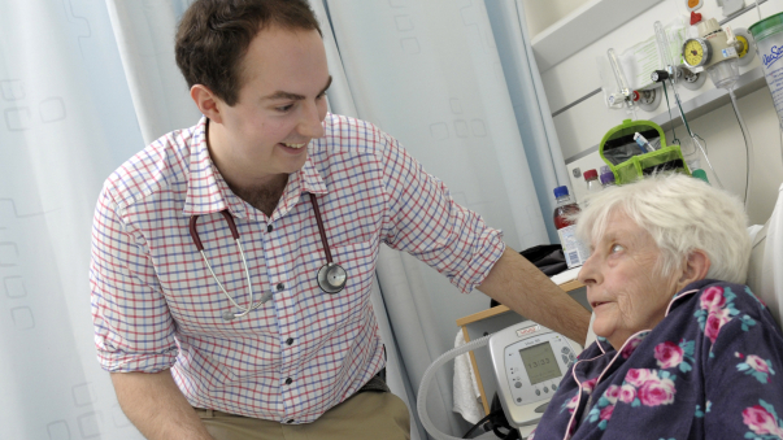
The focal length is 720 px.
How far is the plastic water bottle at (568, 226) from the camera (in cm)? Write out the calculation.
Edge pixels: (562, 185), (574, 268)
Physical span ~ 22.7 cm
Apparent span = sqrt((574 - 562)**2 + (268 - 185)**2) = 84 px
Distance from the camera = focal length * physical span / apparent span = 720 * 22.7 / 84 = 194.6 cm
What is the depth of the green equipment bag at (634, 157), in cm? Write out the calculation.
Edge pixels: (599, 153), (682, 153)
Physical span ~ 23.8 cm
Apparent span = 682 - 599 = 83 px
Distance from the camera = focal length * physical span / apparent span = 720 * 23.8 / 83 = 206.5 cm
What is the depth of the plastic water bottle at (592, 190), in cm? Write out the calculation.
Edge pixels: (588, 169), (587, 205)
Physical span ~ 10.5 cm
Apparent span = sqrt((588 - 587)**2 + (205 - 169)**2) = 36 px
Distance from the camera = focal length * physical span / apparent span = 720 * 10.5 / 36 = 210.0 cm
